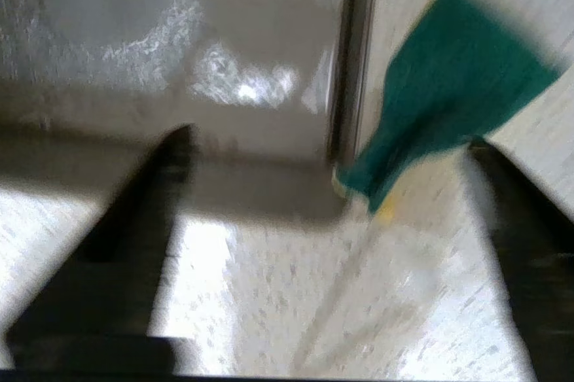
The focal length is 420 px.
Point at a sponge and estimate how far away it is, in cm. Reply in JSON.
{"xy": [447, 88], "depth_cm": 19.1}
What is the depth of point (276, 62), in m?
0.213
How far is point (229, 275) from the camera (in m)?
0.207
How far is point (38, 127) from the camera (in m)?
0.227
